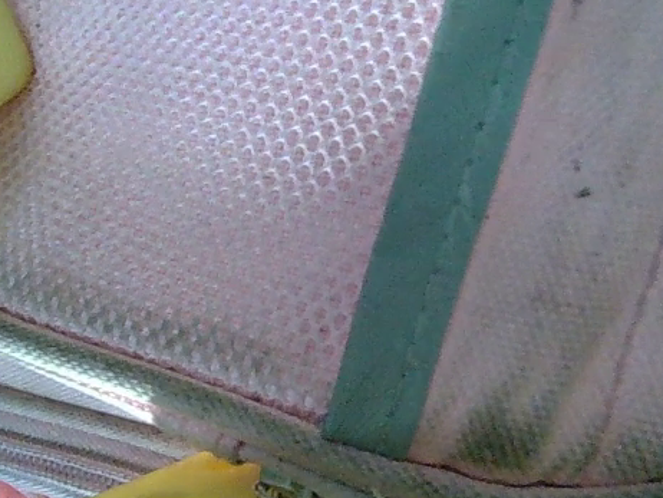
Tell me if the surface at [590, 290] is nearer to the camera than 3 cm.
no
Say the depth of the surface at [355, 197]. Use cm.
around 7.0 cm
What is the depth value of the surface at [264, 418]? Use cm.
around 7.0 cm
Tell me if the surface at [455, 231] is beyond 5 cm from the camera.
yes
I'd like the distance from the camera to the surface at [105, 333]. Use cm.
around 7.4 cm
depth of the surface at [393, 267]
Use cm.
around 6.9 cm
